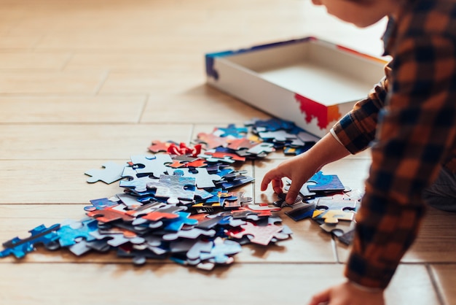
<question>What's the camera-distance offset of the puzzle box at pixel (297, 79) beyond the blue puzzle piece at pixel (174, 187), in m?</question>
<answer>roughly 0.41 m</answer>
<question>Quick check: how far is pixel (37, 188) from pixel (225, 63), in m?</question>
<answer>roughly 0.49 m</answer>
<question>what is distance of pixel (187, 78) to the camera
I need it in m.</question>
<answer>roughly 1.70 m</answer>
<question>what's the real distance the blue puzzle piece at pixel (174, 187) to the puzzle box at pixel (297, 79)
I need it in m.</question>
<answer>roughly 0.50 m</answer>
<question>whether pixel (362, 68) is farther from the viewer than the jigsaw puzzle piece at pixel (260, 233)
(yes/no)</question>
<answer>yes</answer>
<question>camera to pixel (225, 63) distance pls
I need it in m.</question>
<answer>roughly 1.59 m</answer>
